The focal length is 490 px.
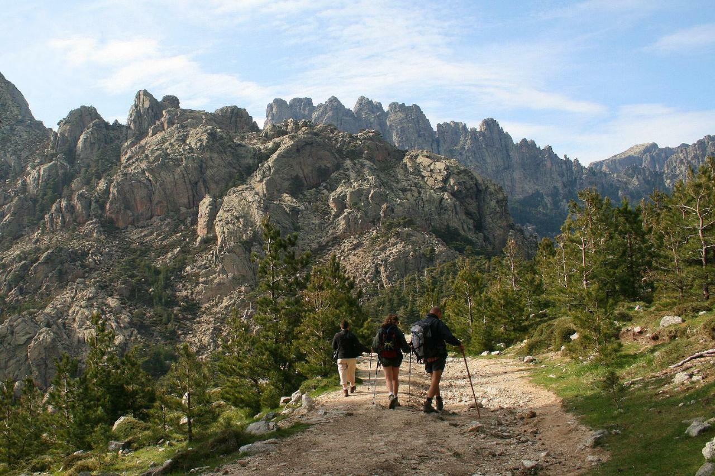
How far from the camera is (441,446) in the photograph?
8.90 meters

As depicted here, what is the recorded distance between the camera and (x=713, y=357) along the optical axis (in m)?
11.0

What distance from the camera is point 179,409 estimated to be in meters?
18.5

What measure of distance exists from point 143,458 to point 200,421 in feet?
8.69

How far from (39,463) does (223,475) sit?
20.4 metres

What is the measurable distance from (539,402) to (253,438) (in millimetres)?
7686

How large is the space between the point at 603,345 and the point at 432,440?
8671 millimetres

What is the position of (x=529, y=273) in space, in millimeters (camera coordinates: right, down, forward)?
(15977, 3315, 45656)

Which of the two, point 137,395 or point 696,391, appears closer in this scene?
point 696,391

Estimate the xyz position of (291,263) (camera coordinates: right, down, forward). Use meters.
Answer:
(-3.85, 1.51, 28.89)

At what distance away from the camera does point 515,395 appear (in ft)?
47.7

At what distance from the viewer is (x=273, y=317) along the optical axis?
89.4ft

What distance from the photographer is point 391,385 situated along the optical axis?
1238 centimetres

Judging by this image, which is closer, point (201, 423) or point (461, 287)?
point (201, 423)

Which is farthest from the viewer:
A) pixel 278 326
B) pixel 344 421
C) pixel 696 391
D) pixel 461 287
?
pixel 461 287

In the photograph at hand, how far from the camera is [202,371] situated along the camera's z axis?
64.5 ft

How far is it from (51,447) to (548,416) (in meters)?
27.1

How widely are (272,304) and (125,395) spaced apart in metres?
11.2

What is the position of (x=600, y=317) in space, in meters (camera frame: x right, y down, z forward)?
(8.14, 2.66, 16.52)

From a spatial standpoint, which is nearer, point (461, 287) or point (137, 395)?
point (137, 395)

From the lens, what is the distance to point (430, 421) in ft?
35.1

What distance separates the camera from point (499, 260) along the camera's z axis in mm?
62500

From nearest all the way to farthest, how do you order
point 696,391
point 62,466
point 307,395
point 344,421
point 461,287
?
point 696,391 < point 344,421 < point 307,395 < point 62,466 < point 461,287
